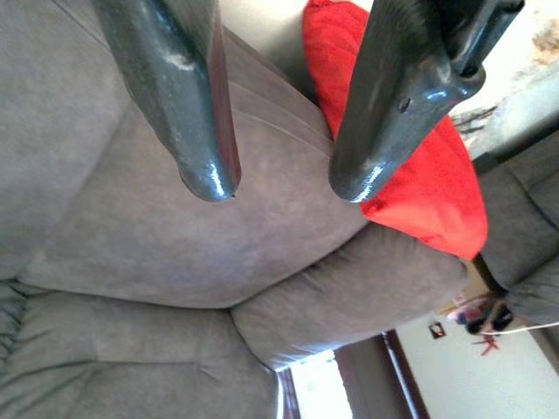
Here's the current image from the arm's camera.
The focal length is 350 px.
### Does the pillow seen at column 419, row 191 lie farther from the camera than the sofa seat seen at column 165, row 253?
no

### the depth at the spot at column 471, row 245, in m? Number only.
0.663

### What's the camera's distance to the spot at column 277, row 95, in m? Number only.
0.543

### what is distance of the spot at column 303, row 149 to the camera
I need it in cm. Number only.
54.7

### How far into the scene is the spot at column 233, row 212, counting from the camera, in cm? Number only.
54.2

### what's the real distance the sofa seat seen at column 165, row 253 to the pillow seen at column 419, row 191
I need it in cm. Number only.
41.8

